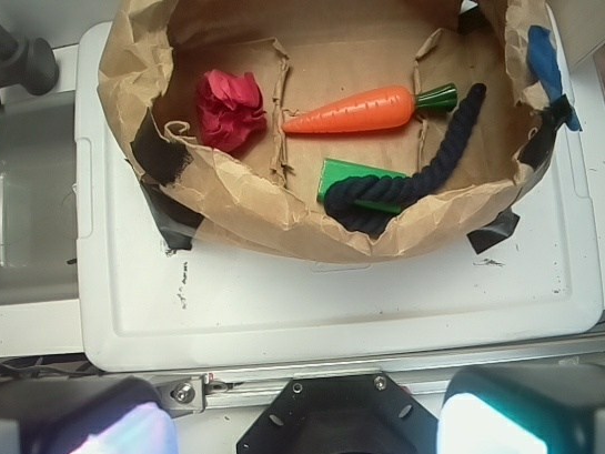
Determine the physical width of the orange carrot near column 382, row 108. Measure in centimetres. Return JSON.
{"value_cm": 2.5}
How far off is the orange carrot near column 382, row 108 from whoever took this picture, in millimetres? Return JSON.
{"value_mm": 263}
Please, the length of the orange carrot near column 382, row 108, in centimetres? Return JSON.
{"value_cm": 9.7}
